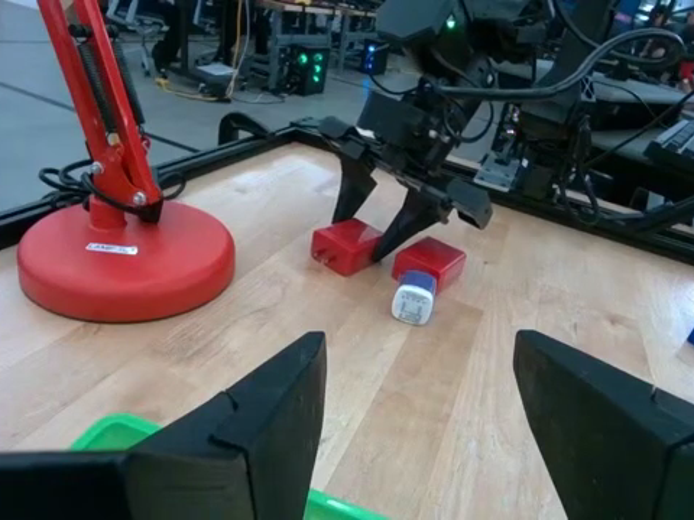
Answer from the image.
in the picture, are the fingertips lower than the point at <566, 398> no
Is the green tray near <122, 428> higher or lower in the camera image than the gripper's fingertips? lower
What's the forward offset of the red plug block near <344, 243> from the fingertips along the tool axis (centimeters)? 28.7 cm
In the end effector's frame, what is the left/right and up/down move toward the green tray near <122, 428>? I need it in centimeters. 10.5 cm left, 6.2 cm down
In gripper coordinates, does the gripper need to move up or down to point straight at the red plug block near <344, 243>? down
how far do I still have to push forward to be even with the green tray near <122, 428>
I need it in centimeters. 4.6 cm
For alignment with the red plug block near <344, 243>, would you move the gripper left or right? left
